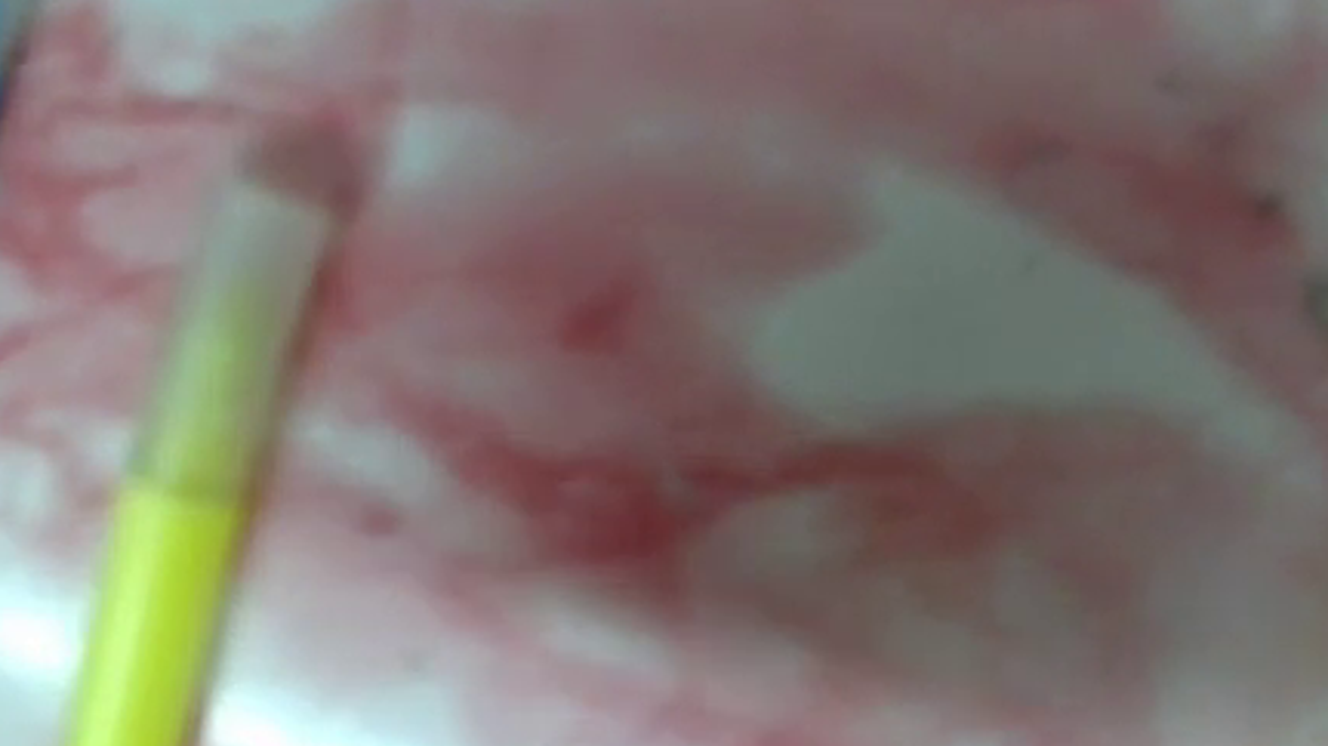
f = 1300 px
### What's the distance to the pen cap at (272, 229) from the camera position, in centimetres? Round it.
15

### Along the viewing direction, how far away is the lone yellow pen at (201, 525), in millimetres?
143

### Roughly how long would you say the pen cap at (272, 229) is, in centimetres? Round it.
4

